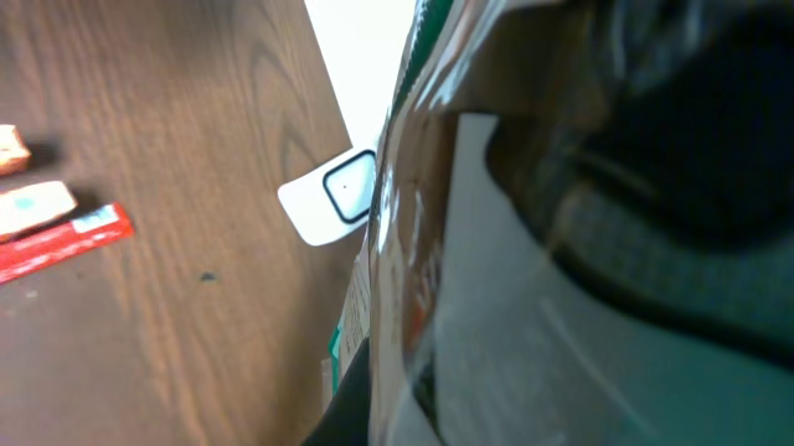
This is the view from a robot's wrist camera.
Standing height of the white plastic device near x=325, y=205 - 3.3 inches.
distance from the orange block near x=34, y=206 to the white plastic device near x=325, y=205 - 10.4 inches.
